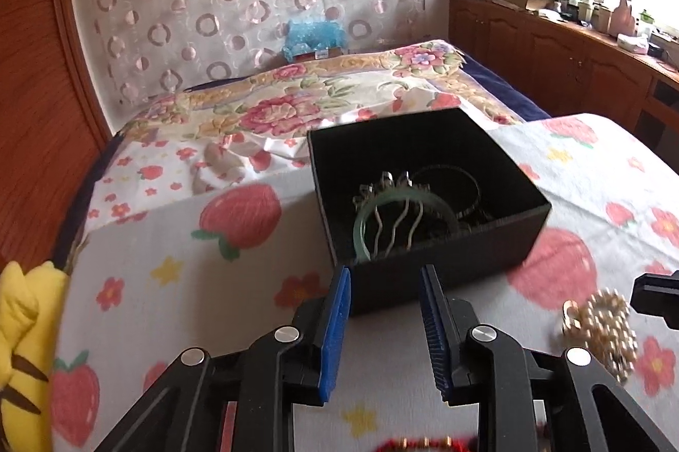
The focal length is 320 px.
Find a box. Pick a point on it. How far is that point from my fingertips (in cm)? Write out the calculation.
Where the fingertips would meet: pixel (385, 278), depth ≈ 13.1 cm
Box: pixel (350, 156), depth ≈ 24.3 cm
Ahead = object depth - fingertip depth = 24.3 - 13.1 = 11.2 cm
Right of the fingertips ≈ -2.7 cm
Down from the fingertips ≈ -6.6 cm
Total distance = sqrt(ahead^2 + right^2 + down^2) = sqrt(11.2^2 + (-2.7)^2 + (-6.6)^2) = 13.3 cm
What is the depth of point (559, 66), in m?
1.276
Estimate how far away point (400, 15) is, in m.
1.837
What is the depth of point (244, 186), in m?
0.270
